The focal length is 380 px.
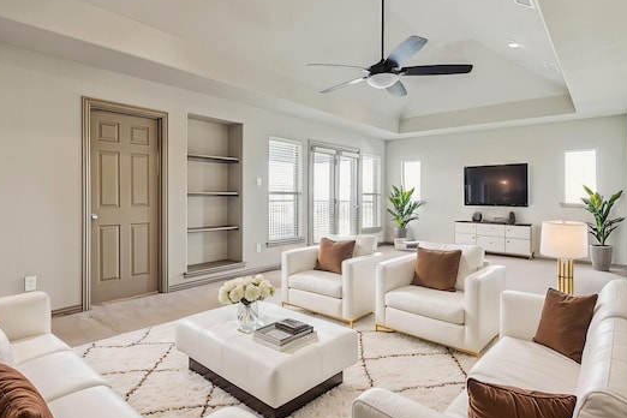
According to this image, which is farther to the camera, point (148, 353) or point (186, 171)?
point (186, 171)

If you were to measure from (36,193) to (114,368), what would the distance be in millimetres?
2011

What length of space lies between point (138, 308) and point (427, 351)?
294 cm

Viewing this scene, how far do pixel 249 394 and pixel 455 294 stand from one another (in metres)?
1.90

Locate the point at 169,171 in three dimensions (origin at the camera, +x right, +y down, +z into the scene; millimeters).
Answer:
(-1792, -473, 4682)

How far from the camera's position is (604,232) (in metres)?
6.46

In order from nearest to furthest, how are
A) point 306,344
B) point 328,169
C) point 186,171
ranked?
point 306,344
point 186,171
point 328,169

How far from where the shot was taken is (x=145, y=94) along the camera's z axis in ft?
14.4

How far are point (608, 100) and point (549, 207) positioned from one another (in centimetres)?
223

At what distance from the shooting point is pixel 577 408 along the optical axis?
41.2 inches

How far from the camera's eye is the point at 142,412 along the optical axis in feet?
7.06

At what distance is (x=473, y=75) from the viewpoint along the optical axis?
264 inches

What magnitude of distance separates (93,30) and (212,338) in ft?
9.72

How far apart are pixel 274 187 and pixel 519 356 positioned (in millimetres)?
4643

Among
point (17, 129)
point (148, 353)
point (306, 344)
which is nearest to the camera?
point (306, 344)

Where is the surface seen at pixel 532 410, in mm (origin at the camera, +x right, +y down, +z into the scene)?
(645, 594, 1183)

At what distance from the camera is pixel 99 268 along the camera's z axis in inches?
165

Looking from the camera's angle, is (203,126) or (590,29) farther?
(203,126)

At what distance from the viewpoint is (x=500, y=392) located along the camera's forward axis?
1235mm

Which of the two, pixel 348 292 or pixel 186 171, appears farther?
pixel 186 171

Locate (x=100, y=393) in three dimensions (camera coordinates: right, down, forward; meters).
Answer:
(-0.91, 0.79, 1.61)

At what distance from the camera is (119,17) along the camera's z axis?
3.56 meters

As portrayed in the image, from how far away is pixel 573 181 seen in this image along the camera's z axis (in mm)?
7027
